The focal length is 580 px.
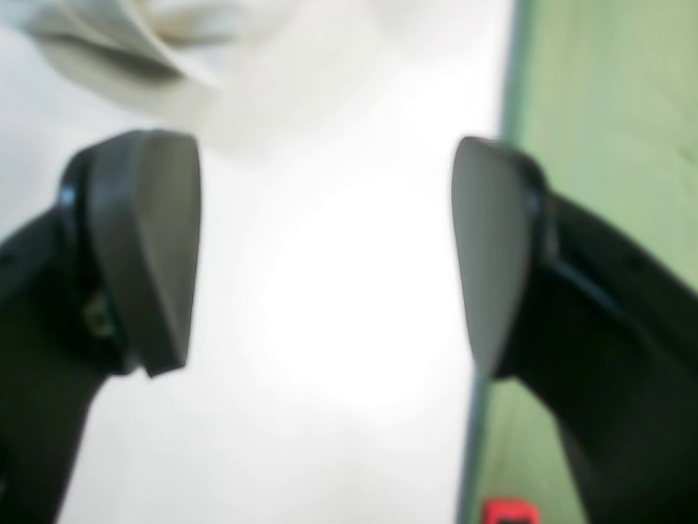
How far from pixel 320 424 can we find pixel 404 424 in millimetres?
40

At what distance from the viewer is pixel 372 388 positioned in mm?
248

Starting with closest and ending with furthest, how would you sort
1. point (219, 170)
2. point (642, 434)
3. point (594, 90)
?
point (642, 434) < point (219, 170) < point (594, 90)

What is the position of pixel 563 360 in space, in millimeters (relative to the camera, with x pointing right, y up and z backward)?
(29, -13, -81)

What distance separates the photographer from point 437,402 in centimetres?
26.3

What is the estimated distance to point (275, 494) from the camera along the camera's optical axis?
22.8 centimetres

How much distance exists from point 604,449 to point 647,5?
0.325 m

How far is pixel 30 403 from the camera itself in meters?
0.074

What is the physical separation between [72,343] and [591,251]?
0.241ft

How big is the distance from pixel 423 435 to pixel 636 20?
252 mm

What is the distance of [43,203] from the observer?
191mm

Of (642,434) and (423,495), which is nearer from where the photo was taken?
(642,434)

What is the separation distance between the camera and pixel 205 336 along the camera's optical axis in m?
0.216

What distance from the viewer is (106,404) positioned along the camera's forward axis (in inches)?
7.87

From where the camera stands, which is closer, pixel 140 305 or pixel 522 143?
pixel 140 305

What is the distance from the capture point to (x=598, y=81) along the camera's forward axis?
0.302 m

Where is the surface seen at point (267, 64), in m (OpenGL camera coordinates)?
(-0.033, 0.080, -0.228)

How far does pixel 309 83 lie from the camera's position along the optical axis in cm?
23.6

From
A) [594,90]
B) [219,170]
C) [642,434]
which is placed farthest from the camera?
[594,90]

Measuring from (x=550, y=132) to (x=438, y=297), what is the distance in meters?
0.102

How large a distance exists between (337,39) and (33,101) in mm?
123

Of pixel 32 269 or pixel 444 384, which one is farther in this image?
pixel 444 384

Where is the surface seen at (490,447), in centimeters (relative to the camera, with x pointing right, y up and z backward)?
(6.4, -8.4, -27.2)
